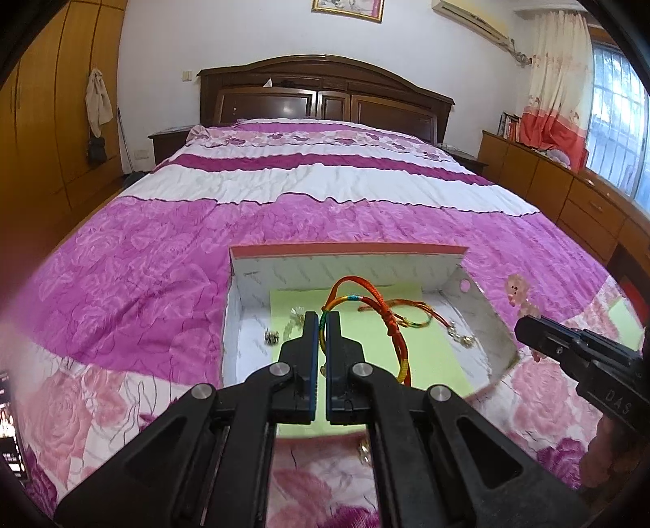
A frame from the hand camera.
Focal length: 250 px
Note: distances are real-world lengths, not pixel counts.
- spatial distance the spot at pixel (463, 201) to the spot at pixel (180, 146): 1.70 m
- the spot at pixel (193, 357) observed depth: 0.21 m
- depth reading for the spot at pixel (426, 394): 0.06 m
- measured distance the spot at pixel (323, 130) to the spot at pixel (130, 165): 1.78 m
